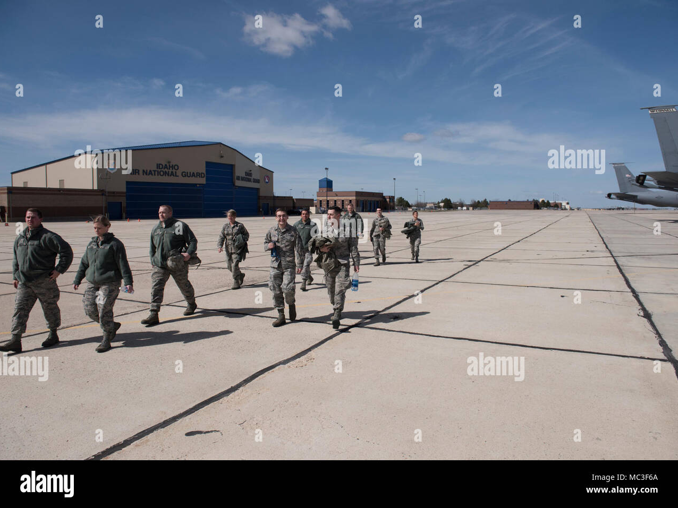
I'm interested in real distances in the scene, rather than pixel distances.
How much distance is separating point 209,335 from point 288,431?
318cm

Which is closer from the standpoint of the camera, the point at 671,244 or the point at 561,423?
the point at 561,423

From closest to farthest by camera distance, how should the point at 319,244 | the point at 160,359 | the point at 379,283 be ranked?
the point at 160,359, the point at 319,244, the point at 379,283

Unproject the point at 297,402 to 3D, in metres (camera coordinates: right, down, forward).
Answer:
(-0.41, 1.47, 4.15)

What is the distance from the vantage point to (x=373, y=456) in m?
3.24

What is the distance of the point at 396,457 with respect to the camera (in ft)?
10.6

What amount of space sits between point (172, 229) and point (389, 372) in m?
4.62

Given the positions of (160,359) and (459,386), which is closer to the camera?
(459,386)

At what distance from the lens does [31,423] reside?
3773 millimetres

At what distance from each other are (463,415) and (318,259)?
3604 mm

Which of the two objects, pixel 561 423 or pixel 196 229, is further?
pixel 196 229

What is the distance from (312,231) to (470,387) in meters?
5.77

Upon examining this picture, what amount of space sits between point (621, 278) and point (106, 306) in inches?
467

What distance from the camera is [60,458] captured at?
10.7ft

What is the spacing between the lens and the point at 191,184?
64.1m

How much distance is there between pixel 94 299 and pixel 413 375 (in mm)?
4548

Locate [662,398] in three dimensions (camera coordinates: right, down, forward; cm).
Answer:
(324, 145, 420)

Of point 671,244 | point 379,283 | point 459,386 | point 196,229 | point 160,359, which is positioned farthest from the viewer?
point 196,229

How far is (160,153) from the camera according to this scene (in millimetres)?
59403

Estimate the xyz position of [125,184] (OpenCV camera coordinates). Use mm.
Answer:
(-28448, -9254, 55715)

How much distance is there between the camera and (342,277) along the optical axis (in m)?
6.85

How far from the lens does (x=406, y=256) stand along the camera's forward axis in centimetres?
1630

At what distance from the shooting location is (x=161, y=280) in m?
7.16
